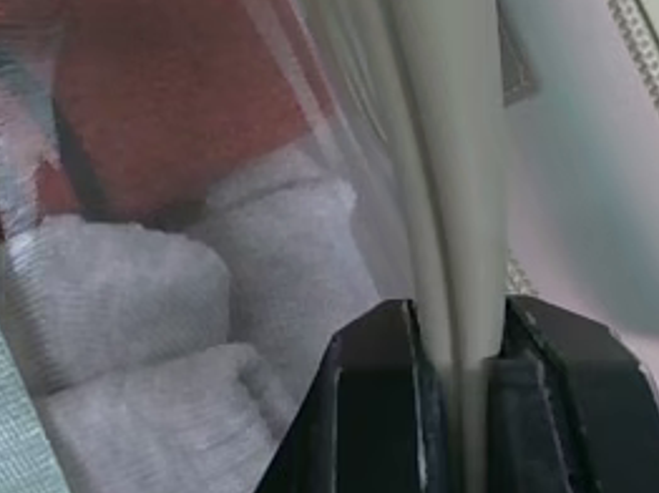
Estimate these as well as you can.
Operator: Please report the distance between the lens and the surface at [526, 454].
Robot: roughly 7 centimeters
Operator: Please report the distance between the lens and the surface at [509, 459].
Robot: roughly 7 centimeters
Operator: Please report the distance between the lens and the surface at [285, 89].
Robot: roughly 18 centimeters
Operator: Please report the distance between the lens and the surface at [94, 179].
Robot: roughly 16 centimeters
